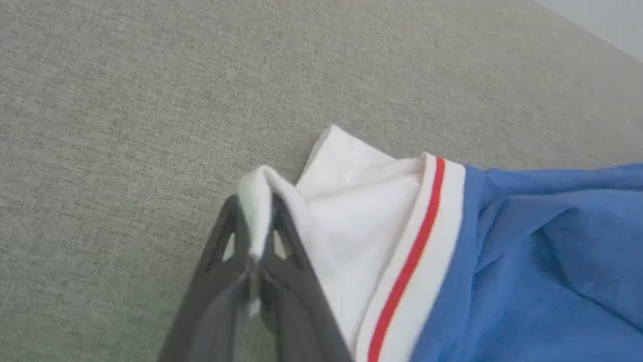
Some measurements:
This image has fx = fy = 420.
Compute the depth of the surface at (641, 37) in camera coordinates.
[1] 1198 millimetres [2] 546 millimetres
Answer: [1] 1198 millimetres
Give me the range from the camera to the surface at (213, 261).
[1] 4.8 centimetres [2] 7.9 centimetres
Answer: [2] 7.9 centimetres
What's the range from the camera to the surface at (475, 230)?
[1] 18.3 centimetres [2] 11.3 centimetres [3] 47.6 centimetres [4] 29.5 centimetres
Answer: [1] 18.3 centimetres
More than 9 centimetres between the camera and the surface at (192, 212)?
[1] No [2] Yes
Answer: [2] Yes
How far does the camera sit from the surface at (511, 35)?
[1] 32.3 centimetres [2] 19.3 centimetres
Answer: [1] 32.3 centimetres
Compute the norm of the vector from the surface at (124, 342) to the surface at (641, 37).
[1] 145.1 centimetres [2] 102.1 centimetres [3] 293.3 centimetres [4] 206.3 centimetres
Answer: [1] 145.1 centimetres
